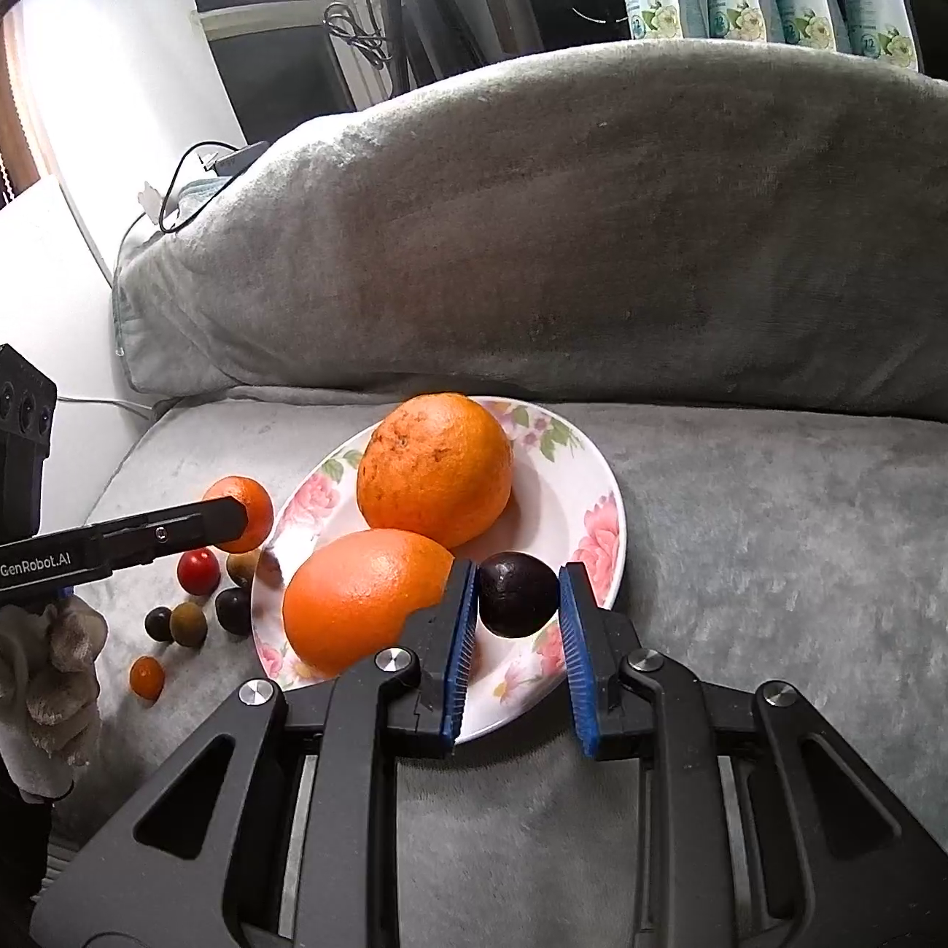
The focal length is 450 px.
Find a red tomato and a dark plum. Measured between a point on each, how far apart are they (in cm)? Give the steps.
Red tomato: at (197, 572), depth ≈ 22.5 cm
Dark plum: at (517, 594), depth ≈ 11.0 cm
Difference in the image plane ≈ 20.2 cm
Depth difference = 22.5 - 11.0 = 11.5 cm
Total distance = sqrt(difference in the image plane^2 + depth difference^2) = sqrt(20.2^2 + 11.5^2) = 23.2 cm
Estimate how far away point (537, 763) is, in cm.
13.7
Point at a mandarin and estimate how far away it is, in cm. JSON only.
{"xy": [258, 515], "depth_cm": 17.7}
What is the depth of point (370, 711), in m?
0.063
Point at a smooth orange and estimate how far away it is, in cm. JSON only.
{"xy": [364, 594], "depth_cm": 13.4}
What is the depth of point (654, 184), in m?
0.164
